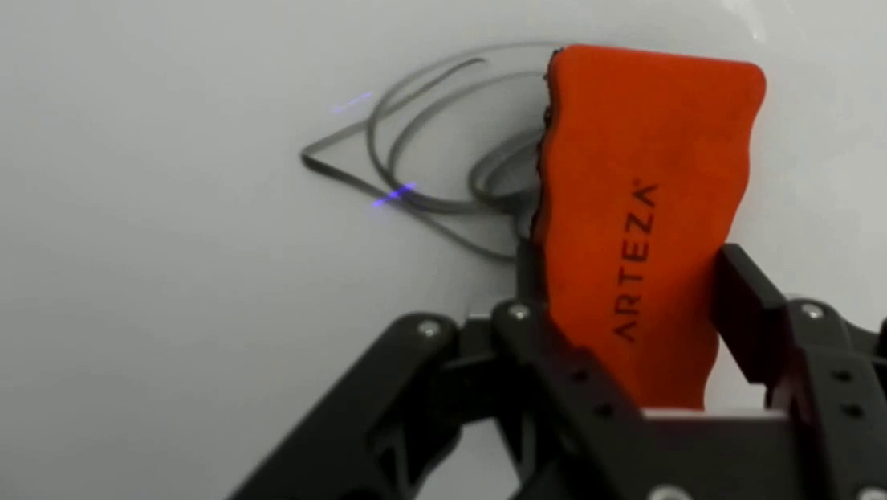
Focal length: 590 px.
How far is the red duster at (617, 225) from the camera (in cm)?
15.8
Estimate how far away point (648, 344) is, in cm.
16.5
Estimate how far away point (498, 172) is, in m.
0.206
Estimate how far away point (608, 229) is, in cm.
15.6
